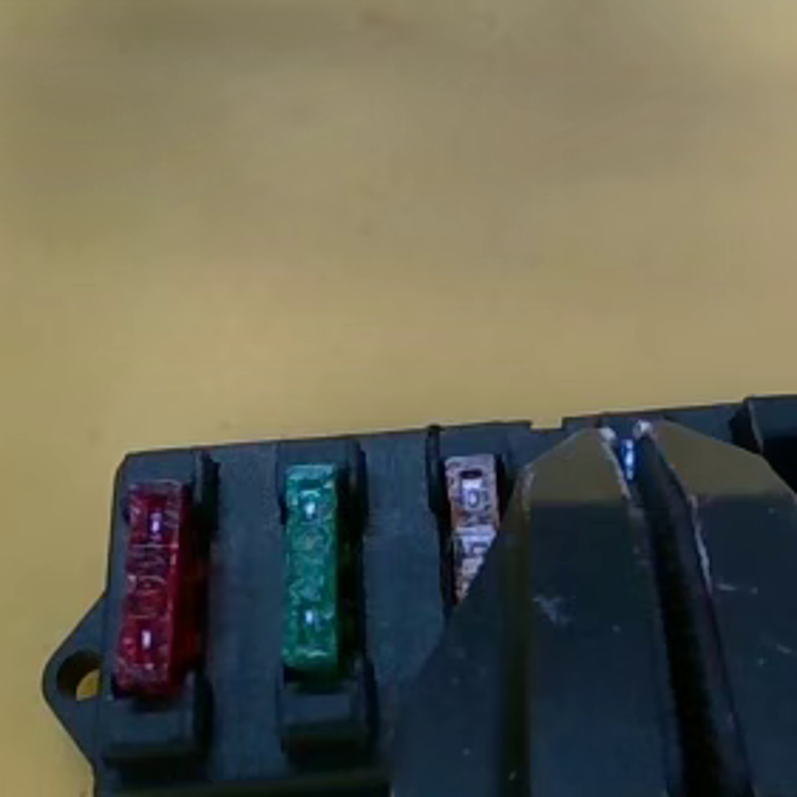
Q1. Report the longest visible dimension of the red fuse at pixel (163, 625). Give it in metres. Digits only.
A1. 0.021

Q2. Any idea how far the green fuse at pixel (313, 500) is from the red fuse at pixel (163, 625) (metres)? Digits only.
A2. 0.019

